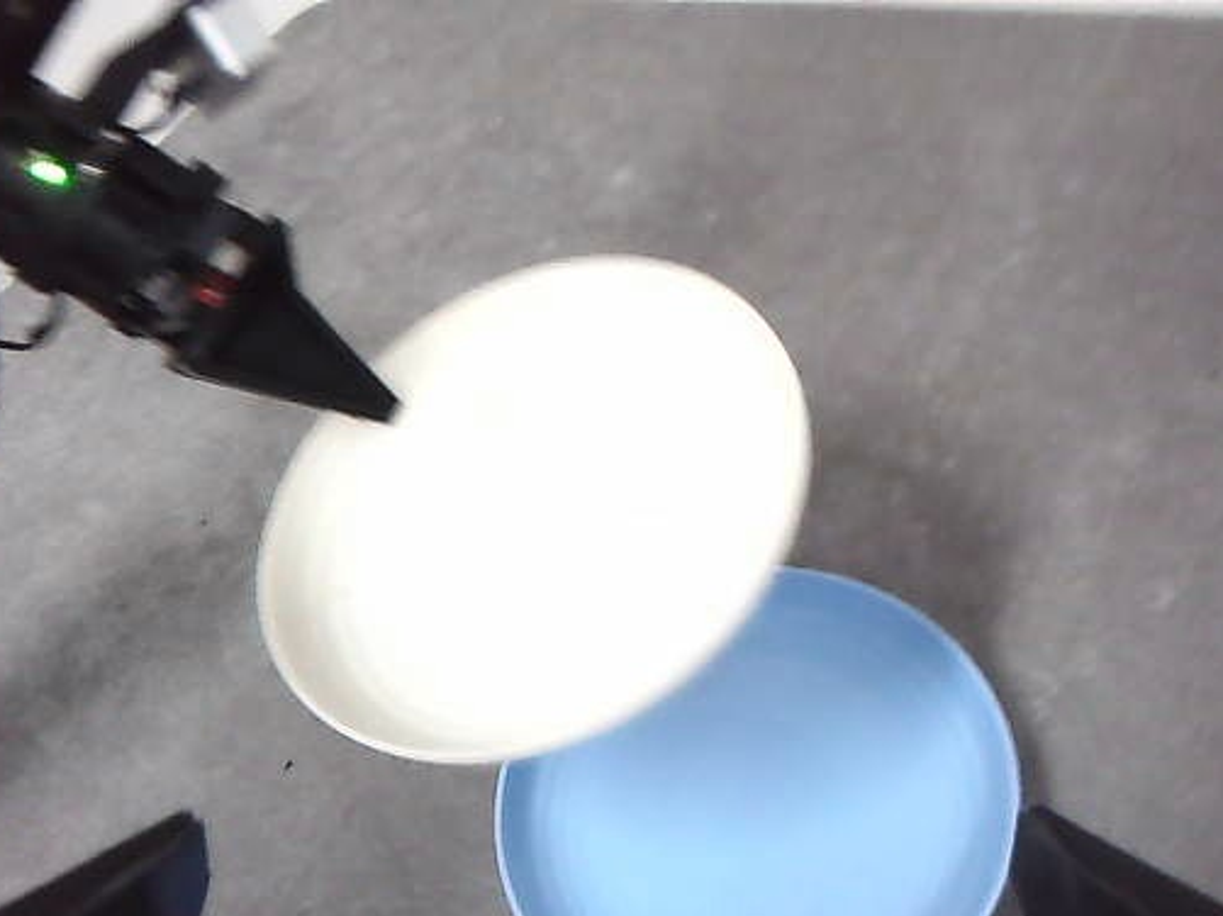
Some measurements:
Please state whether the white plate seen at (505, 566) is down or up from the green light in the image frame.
down
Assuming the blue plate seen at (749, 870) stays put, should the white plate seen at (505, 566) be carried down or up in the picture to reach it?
down
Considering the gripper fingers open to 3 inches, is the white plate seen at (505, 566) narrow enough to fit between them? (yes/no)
No
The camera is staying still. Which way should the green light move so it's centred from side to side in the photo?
right
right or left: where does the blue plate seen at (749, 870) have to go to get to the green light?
left
